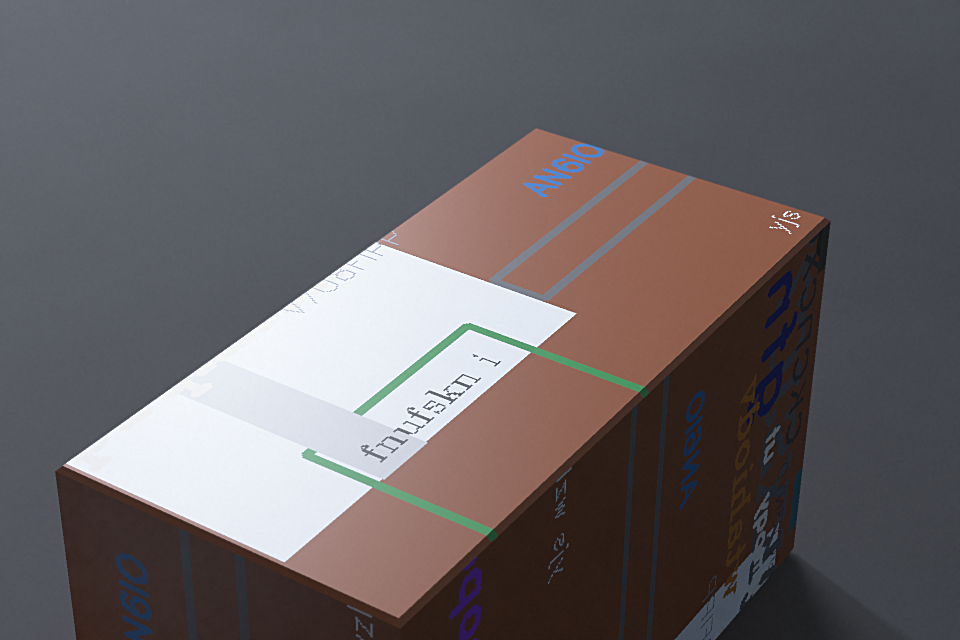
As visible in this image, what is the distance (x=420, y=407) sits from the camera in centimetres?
30.2

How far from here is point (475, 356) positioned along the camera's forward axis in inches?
12.32

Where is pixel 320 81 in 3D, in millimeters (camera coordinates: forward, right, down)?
(551, -42, -63)

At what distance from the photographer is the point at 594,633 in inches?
12.49

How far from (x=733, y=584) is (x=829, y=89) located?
219mm

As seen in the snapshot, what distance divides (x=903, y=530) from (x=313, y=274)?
0.15 metres

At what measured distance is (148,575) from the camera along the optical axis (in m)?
0.29

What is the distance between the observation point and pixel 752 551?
368 mm

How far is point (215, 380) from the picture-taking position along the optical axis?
30.7 centimetres

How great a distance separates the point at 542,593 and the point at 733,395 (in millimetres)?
58

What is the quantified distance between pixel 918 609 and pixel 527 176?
0.10 meters

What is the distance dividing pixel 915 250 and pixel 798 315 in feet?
0.46

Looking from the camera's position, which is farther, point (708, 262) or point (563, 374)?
point (708, 262)

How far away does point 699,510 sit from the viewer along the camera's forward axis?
1.113ft

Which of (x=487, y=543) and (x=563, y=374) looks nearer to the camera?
(x=487, y=543)

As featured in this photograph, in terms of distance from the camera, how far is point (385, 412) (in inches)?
11.83

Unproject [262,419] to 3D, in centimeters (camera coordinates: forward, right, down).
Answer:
(29.9, -3.1, 1.4)

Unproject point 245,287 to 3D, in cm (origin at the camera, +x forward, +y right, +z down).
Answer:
(46.4, -5.2, -0.7)

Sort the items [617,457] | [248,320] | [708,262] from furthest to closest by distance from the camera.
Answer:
[248,320]
[708,262]
[617,457]

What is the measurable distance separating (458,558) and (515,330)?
55 mm

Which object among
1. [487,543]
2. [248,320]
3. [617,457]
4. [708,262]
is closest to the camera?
[487,543]

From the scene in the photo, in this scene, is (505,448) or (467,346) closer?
(505,448)

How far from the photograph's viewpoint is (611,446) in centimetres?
30.1
